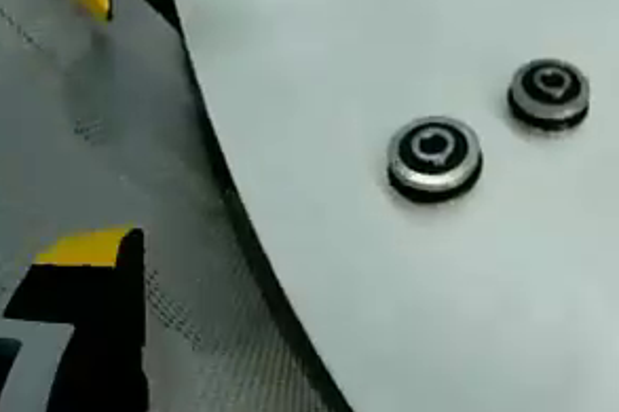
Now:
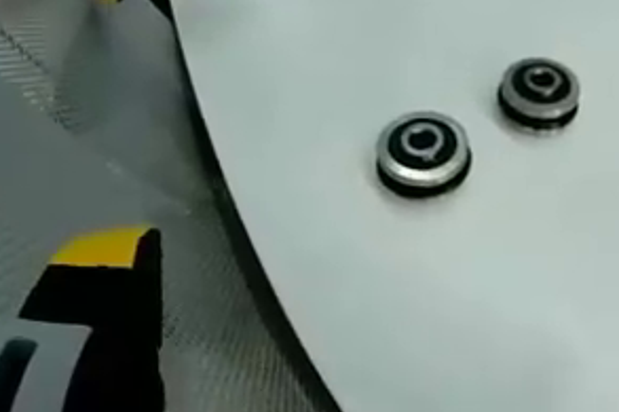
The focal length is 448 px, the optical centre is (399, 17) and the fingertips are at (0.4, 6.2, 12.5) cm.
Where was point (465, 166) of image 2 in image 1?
[476, 169]
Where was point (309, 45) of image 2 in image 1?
[318, 53]
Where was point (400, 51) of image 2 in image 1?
[409, 55]
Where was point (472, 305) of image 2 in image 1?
[484, 311]
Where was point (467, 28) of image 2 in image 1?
[477, 30]
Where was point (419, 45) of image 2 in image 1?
[428, 48]
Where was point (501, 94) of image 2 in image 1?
[511, 96]
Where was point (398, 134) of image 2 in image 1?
[408, 139]
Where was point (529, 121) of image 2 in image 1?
[540, 122]
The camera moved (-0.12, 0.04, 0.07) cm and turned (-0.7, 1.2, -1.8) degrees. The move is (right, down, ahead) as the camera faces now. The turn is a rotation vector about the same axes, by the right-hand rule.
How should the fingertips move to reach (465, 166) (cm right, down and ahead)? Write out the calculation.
Same point in image 1: (476, 169)
Lens distortion: small
With the camera's turn undone = (476, 169) rotated by (0.7, -1.2, 1.8) degrees = (461, 165)
Shift in x = 461 − 465 = -4 px, too small to triangulate
Estimated depth ≈ 19.5 cm
Right of the camera ≈ 3.0 cm
Down from the camera ≈ 6.8 cm
Offset = (right, down, depth) − fingertips = (3.0, 6.8, 19.5) − (0.4, 6.2, 12.5) = (2.6, 0.6, 7.0) cm
Would closing now pinch that exact spot? no
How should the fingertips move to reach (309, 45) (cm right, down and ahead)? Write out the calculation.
Same point in image 1: (318, 53)
Lens distortion: small
With the camera's turn undone = (318, 53) rotated by (0.7, -1.2, 1.8) degrees = (307, 45)
Shift in x = 307 − 309 = -2 px, too small to triangulate
Estimated depth ≈ 29.5 cm
Right of the camera = (x − centre x) × depth / focal length = (309 − 399) × 29.5 / 448 = -5.9 cm
Down from the camera = (y − centre y) × depth / focal length = (45 − 17) × 29.5 / 448 = 1.8 cm
Offset = (right, down, depth) − fingertips = (-5.9, 1.8, 29.5) − (0.4, 6.2, 12.5) = (-6.3, -4.4, 17.0) cm
Would closing now pinch that exact spot? no
